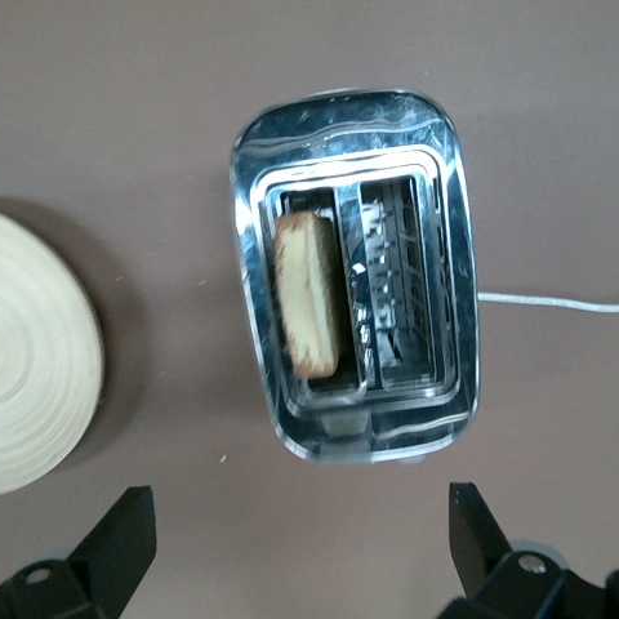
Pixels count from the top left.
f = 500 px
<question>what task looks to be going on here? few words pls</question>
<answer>Toasting bread</answer>
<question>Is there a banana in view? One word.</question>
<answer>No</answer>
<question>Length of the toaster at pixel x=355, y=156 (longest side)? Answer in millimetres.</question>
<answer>Around 248 mm long.</answer>
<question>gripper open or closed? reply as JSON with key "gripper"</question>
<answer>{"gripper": "open"}</answer>
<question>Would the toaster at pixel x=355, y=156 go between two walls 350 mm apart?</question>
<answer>Yes.</answer>
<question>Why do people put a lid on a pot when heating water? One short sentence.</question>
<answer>A lid traps heat so the water boils faster.</answer>
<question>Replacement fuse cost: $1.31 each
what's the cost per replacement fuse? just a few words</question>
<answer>$1.31 each</answer>
